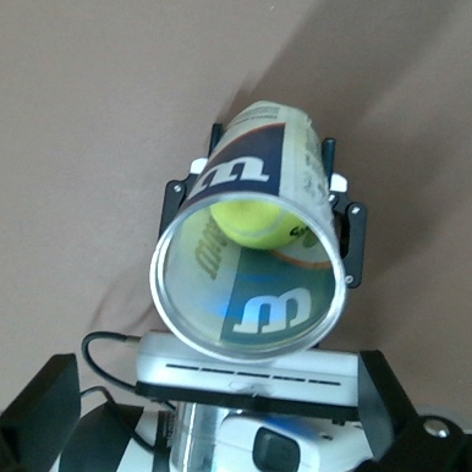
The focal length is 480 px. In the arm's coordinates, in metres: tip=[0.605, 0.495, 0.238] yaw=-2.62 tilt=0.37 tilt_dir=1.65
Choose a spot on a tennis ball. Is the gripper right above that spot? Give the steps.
Tennis ball: at (248, 225)
Spot straight below the gripper: (254, 230)
Error right in the picture ≈ -0.003 m
Error up in the picture ≈ 0.003 m
Picture right, in the arm's axes = (cos(yaw), sin(yaw)) = (cos(-2.62), sin(-2.62)) = (-0.867, -0.498)
Picture up, in the arm's axes = (-sin(yaw), cos(yaw)) = (0.498, -0.867)
Move = error right × picture right + error up × picture up = -0.003 × (-0.867, -0.498) + 0.003 × (0.498, -0.867) = (0.004, -0.001) m
Target = tip + move = (0.605, 0.495) + (0.004, -0.001) = (0.609, 0.494) m
Distance to move = √(0.004² + (-0.001)²) = 0.004 m
Lined up (within 0.02 m)? 0.004 < 0.02, so yes
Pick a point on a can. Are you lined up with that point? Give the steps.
Can: at (242, 305)
Spot straight below the gripper: (254, 230)
Error right in the picture ≈ -0.001 m
Error up in the picture ≈ -0.021 m
Picture right, in the arm's axes = (cos(yaw), sin(yaw)) = (cos(-2.62), sin(-2.62)) = (-0.867, -0.498)
Picture up, in the arm's axes = (-sin(yaw), cos(yaw)) = (0.498, -0.867)
Move = error right × picture right + error up × picture up = -0.001 × (-0.867, -0.498) + (-0.021) × (0.498, -0.867) = (-0.010, 0.019) m
Target = tip + move = (0.605, 0.495) + (-0.010, 0.019) = (0.595, 0.514) m
Distance to move = √((-0.010)² + 0.019²) = 0.021 m
Lined up (within 0.02 m)? 0.021 ≥ 0.02, so no
